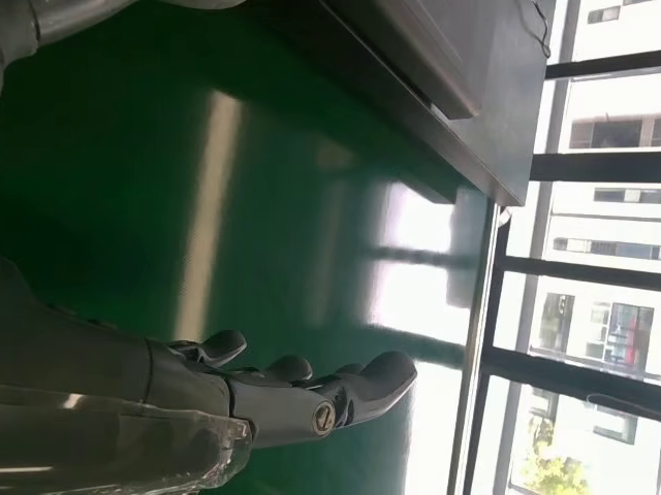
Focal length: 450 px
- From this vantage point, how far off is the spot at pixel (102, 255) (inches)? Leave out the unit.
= 8.7
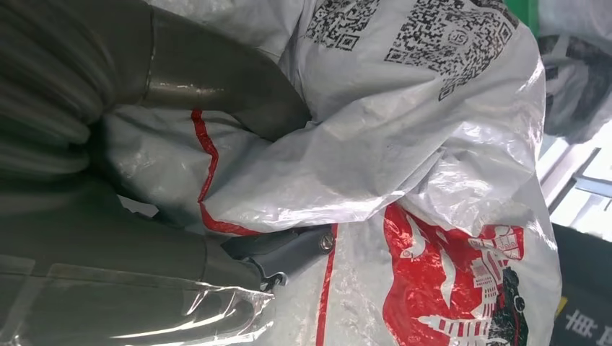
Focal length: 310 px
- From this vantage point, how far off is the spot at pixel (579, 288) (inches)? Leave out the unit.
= 5.3
